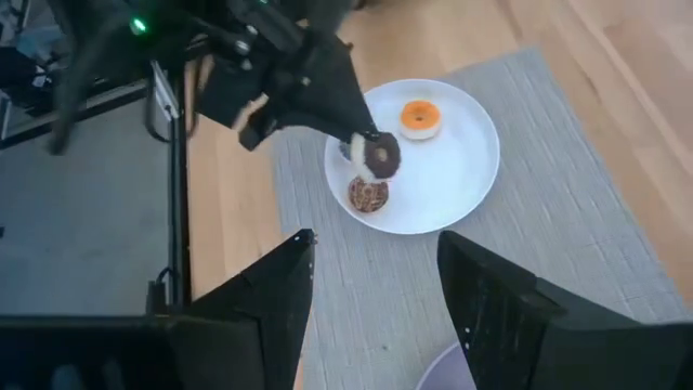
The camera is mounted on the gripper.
Please report the left/right offset of the orange mini donut at column 420, row 117 from the gripper.
=> Right by 77 mm.
Would moving the gripper 600 mm in its pointing direction leave it still before the orange mini donut at column 420, row 117?
=> No.
